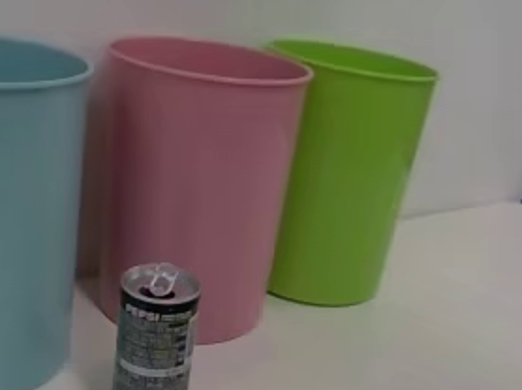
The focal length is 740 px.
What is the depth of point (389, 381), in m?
0.591
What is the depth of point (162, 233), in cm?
57.0
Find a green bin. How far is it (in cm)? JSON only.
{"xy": [361, 128], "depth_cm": 62.2}
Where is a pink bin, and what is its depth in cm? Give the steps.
Position in the image: (201, 162)
Edge pixels: (105, 170), (281, 207)
Apparent span = sqrt((281 - 105)^2 + (207 - 170)^2) = 180 px
Real span ≈ 14.4 cm
Distance from the camera = focal length * real span / apparent span = 740 * 14.4 / 180 = 59.2 cm
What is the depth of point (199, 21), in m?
0.653
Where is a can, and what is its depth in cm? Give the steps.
Position in the image: (158, 315)
Edge pixels: (118, 343), (193, 349)
Apparent span = sqrt((193 - 118)^2 + (349 - 343)^2) = 75 px
Real span ≈ 4.9 cm
Distance from the camera = focal length * real span / apparent span = 740 * 4.9 / 75 = 48.3 cm
